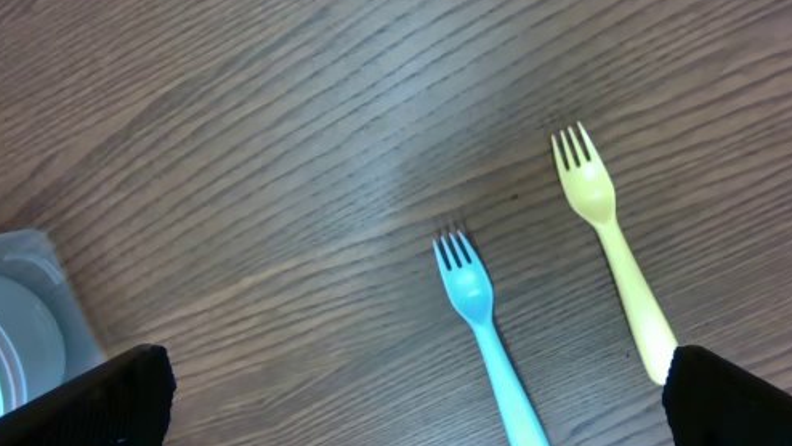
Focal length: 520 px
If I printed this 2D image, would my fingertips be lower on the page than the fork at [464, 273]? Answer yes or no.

Yes.

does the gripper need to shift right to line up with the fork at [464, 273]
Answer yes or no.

Yes.

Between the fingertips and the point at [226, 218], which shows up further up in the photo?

The point at [226, 218].

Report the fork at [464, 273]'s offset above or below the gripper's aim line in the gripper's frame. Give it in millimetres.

96 down

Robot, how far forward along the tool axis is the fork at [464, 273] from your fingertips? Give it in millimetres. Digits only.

176

